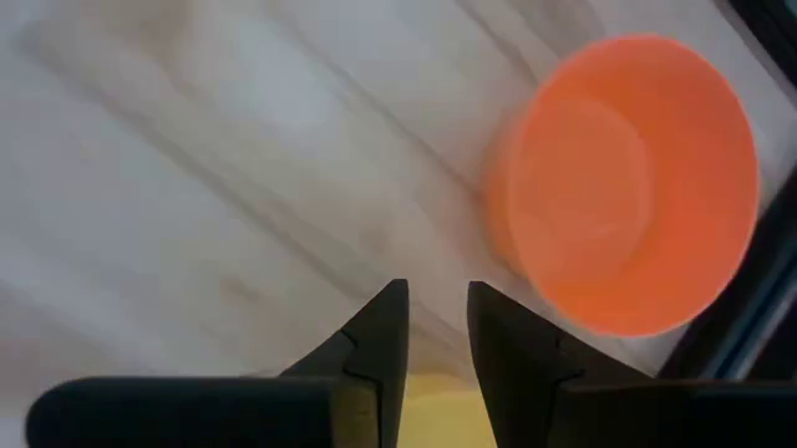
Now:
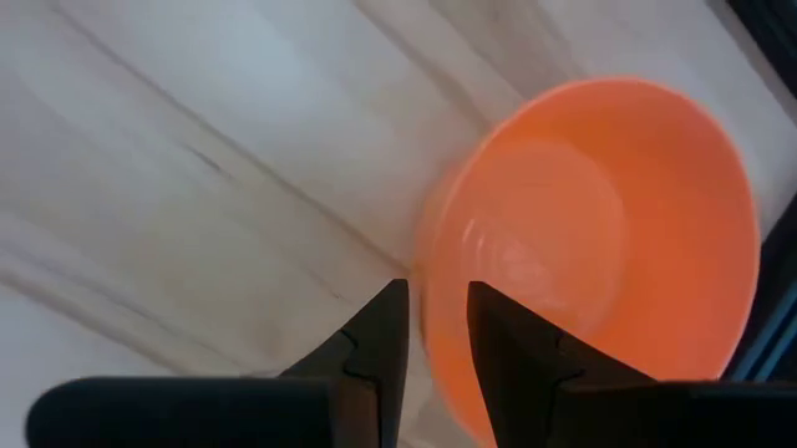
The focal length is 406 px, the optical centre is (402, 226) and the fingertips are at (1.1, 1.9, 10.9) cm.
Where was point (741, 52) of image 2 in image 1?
[745, 44]
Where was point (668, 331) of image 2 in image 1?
[685, 262]
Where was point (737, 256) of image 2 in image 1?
[741, 198]
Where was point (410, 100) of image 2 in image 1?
[481, 60]
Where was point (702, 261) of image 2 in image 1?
[712, 204]
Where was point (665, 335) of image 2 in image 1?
[683, 265]
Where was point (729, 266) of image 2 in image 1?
[733, 207]
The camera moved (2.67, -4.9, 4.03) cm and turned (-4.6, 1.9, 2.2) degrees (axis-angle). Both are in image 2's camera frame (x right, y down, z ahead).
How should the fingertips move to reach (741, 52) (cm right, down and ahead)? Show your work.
Match in image 1: (745, 44)
Lens distortion: small
With the camera's turn undone = (745, 44) rotated by (4.6, -1.9, -2.2) degrees = (728, -4)
Disparity in y = -4 − 52 = -56 px
Pixels from centre = -4 − 226 = -230 px
Depth = (focal length × move down − pixels from centre × move ahead) ÷ disparity = (406 × (-4.9) − (-230) × 4.03) ÷ (-56) = (-1989.4 − (-926.9)) ÷ (-56) = -1062.5 ÷ (-56) = 19.0 cm
Right of the camera ≈ 16.1 cm
Down from the camera ≈ -8.2 cm
From the fingertips = (right, down, depth) − fingertips = (16.1, -8.2, 19.0) − (1.1, 1.9, 10.9) = (15.0, -10.1, 8.1) cm
Is that point where the fingertips would close? no
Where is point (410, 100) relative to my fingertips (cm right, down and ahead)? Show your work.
Match in image 1: (481, 60)
Lens distortion: small
With the camera's turn undone = (481, 60) rotated by (4.6, -1.9, -2.2) degrees = (463, 19)
Disparity in y = 19 − 100 = -81 px
Pixels from centre = 19 − 226 = -207 px
Depth = (focal length × move down − pixels from centre × move ahead) ÷ disparity = (406 × (-4.9) − (-207) × 4.03) ÷ (-81) = (-1989.4 − (-834.21)) ÷ (-81) = -1155.19 ÷ (-81) = 14.3 cm
Right of the camera = (x − centre x) × depth ÷ focal length = (410 − 402) × 14.3 ÷ 406 = 0.3 cm
Down from the camera = (y − centre y) × depth ÷ focal length = (100 − 226) × 14.3 ÷ 406 = -4.4 cm
From the fingertips = (right, down, depth) − fingertips = (0.3, -4.4, 14.3) − (1.1, 1.9, 10.9) = (-0.8, -6.3, 3.4) cm
Is that point where the fingertips would close? no
